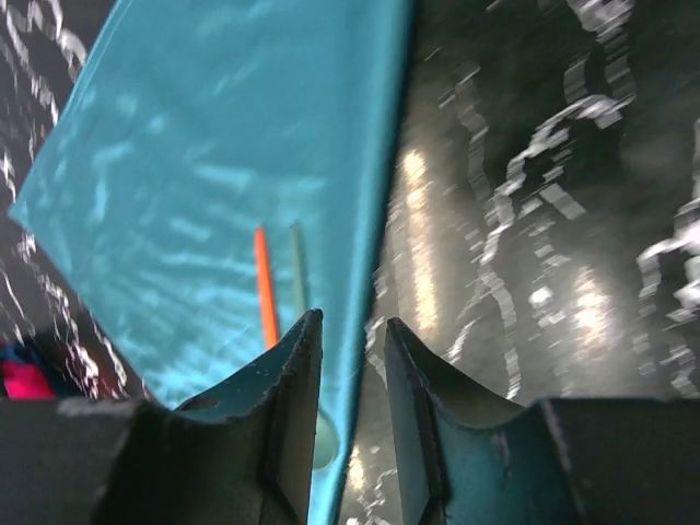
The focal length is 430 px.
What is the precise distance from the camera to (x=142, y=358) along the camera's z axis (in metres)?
0.376

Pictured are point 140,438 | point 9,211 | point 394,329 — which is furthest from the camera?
point 9,211

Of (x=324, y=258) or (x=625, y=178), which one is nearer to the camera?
(x=625, y=178)

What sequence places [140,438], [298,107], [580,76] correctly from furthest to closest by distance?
[298,107], [580,76], [140,438]

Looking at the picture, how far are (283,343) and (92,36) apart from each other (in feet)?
0.811

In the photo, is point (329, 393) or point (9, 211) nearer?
point (329, 393)

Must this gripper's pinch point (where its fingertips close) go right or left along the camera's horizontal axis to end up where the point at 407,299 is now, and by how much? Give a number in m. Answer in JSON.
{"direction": "right", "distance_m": 0.030}

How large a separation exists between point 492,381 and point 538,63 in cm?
15.0

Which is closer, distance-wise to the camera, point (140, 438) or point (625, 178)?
point (140, 438)

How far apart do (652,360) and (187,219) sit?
10.33 inches

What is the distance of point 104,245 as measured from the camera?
330 mm

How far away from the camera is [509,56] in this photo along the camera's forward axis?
0.159m

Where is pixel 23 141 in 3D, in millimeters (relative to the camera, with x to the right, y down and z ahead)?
(-254, -96, 324)

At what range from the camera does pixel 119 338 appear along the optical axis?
380mm

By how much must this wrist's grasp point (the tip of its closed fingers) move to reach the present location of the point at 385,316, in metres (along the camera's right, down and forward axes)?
(0.019, 0.008, 0.087)

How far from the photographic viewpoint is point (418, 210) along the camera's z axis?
0.662ft

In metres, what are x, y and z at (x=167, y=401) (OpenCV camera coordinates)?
(-0.171, 0.123, 0.389)

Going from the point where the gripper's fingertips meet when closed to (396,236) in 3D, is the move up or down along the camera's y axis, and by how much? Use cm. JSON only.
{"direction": "up", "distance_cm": 3.4}

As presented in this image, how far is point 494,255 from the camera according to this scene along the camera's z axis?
0.194 meters

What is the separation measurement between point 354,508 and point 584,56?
1.066ft

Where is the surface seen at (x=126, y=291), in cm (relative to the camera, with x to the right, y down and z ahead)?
(-18.4, 2.0, 34.4)

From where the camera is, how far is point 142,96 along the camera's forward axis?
0.815 ft

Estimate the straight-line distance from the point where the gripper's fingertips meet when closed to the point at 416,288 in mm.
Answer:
79

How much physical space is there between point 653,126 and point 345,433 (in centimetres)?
24.2

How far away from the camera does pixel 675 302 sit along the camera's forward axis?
6.63 inches

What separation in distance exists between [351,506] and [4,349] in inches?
17.66

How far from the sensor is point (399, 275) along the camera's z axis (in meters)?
0.221
